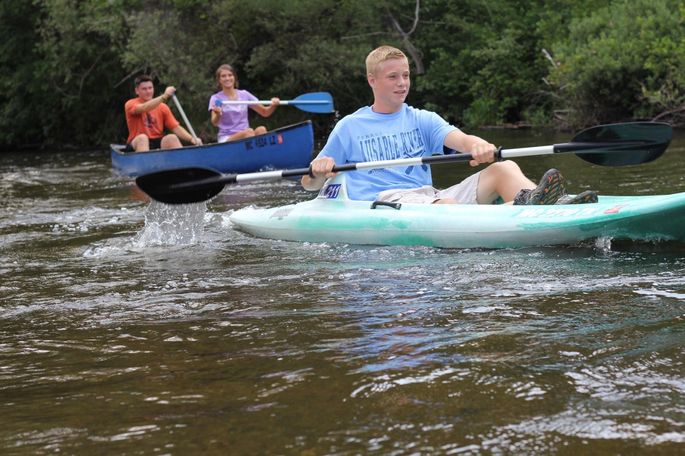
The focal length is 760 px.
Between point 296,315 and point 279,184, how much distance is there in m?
5.61

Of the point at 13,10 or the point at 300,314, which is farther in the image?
the point at 13,10

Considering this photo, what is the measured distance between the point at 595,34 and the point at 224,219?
369 inches

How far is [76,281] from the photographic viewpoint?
388cm

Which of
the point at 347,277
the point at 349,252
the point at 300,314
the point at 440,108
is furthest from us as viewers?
the point at 440,108

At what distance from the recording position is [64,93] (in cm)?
2009

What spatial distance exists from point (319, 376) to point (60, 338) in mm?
1161

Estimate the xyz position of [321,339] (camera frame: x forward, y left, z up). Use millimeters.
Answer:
(2635, 74, -386)

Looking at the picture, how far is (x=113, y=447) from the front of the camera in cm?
190

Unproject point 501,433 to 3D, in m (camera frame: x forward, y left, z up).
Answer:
(1.81, -0.38, -0.49)

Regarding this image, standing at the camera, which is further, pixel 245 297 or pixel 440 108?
pixel 440 108

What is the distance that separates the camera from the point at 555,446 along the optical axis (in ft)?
5.68

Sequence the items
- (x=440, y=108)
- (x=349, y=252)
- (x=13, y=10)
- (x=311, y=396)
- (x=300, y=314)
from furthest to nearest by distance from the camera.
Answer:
(x=13, y=10) > (x=440, y=108) > (x=349, y=252) > (x=300, y=314) > (x=311, y=396)

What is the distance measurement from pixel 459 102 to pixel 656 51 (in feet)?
19.3

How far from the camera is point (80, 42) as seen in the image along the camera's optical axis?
18.2 meters

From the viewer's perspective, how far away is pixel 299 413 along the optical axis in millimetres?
2020

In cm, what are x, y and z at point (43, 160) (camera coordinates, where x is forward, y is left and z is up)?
(1580, 618, 140)

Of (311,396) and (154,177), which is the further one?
(154,177)

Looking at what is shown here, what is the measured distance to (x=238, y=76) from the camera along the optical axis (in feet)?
58.9

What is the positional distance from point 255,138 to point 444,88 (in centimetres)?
840

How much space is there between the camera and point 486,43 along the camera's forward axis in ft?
53.7

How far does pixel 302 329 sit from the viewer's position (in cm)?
277

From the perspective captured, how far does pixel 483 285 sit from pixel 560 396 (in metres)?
1.26
